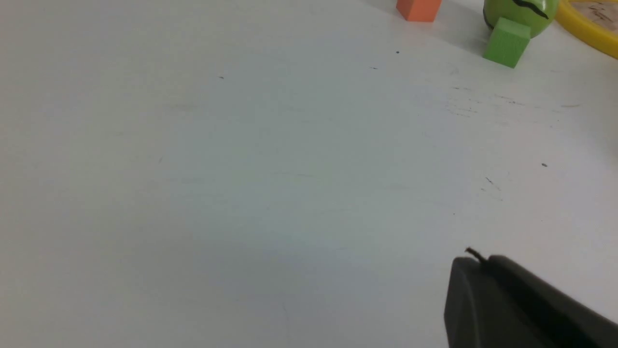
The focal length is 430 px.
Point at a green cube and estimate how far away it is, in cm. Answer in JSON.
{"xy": [507, 42], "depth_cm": 45.9}
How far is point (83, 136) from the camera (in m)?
0.275
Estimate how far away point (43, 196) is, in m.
0.236
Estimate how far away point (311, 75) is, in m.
0.383
